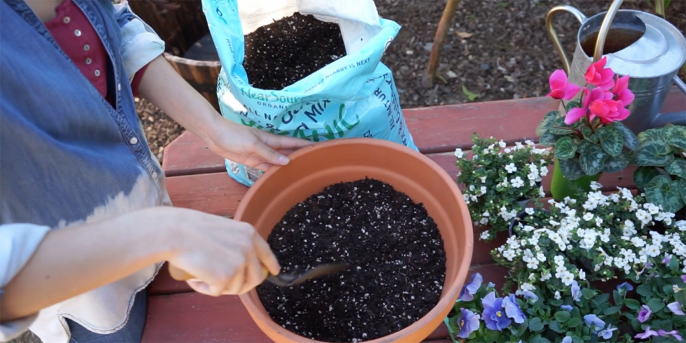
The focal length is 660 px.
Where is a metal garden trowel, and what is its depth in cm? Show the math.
Location: (281, 277)
Edge pixels: (172, 276), (346, 267)
Span in pixels = √((346 − 172)² + (276 − 267)²) = 174 px
Real span ≈ 30.1 cm
Depth = focal length × real span ÷ span in pixels = 660 × 30.1 ÷ 174 = 114.2 cm
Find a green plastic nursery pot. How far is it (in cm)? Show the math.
Location: (568, 184)
Edge pixels: (550, 185), (599, 177)
Span in pixels = √((599 − 550)² + (185 − 177)²) = 50 px
Real span ≈ 9.8 cm
Depth = focal length × real span ÷ span in pixels = 660 × 9.8 ÷ 50 = 129.4 cm
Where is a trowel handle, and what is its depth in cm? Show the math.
Location: (189, 277)
Edge pixels: (169, 274), (268, 273)
Span in pixels = √((268 − 169)² + (274 − 273)²) = 99 px
Real span ≈ 12.8 cm
Depth = focal length × real span ÷ span in pixels = 660 × 12.8 ÷ 99 = 85.3 cm
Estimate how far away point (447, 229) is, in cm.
117.6
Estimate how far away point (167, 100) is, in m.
1.193
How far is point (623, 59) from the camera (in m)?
1.243
